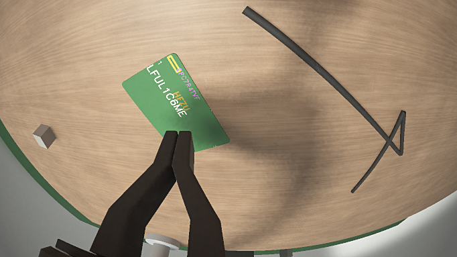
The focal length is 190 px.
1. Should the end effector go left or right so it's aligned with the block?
left
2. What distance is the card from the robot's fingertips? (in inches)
1.3
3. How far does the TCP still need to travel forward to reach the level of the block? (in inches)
1.2
